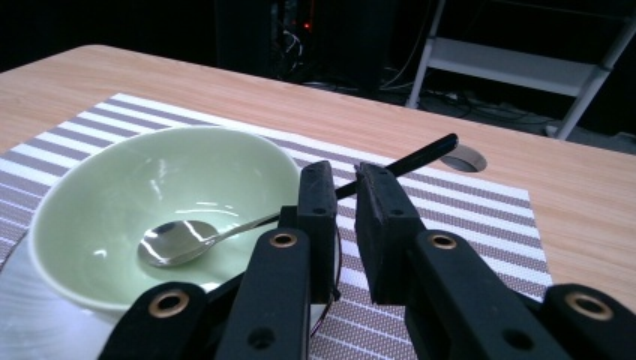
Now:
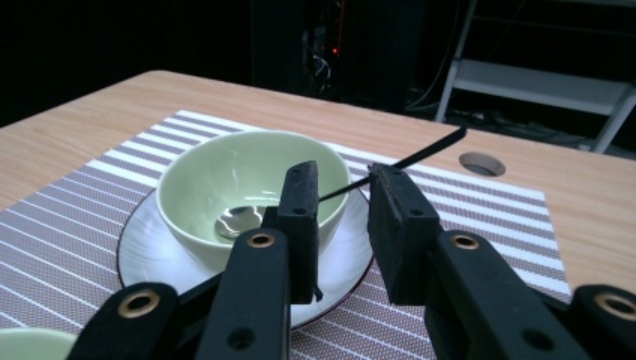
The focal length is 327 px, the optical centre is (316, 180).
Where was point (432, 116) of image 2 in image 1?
[406, 96]
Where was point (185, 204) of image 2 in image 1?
[88, 228]
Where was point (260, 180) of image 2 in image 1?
[198, 189]
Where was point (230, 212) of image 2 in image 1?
[155, 230]
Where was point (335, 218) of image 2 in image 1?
hidden
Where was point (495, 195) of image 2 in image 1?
[476, 195]
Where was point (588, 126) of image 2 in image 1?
[556, 107]
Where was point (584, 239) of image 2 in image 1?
[572, 246]
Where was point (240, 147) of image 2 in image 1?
[170, 147]
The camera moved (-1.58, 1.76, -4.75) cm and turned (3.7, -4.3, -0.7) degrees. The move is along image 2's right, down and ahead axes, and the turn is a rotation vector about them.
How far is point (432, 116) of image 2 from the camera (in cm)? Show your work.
Match in image 1: (406, 96)
Lens distortion: small
Corrected for the turn = (406, 96) rotated by (-3.7, 4.3, 0.7) degrees = (432, 118)
Disparity in y = 118 - 116 = 2 px, too small to triangulate
Depth ≈ 186.3 cm
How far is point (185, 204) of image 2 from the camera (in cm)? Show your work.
Match in image 1: (88, 228)
Lens distortion: small
Corrected for the turn = (88, 228) rotated by (-3.7, 4.3, 0.7) degrees = (120, 244)
Disparity in x = 120 - 185 = -65 px
Pixels from centre = 120 - 316 = -196 px
Depth = (focal length × move right - pixels from centre × move ahead) / disparity = (327 × (-1.58) - (-196) × (-4.75)) / (-65) = (-516.66 - 931) / (-65) = -1447.66 / (-65) = 22.3 cm
